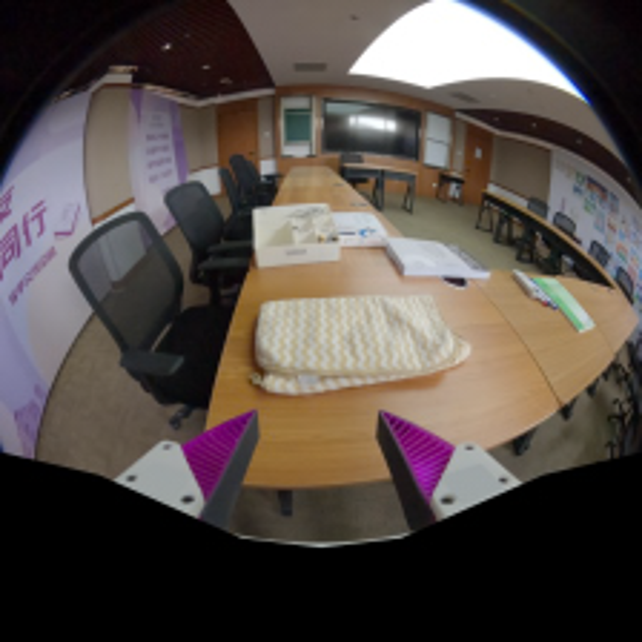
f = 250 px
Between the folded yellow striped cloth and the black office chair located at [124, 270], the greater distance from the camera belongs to the black office chair.
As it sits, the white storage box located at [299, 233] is 10.5 cm tall.
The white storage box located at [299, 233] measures 21.5 cm across.
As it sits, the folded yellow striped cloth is 3.7 cm tall.
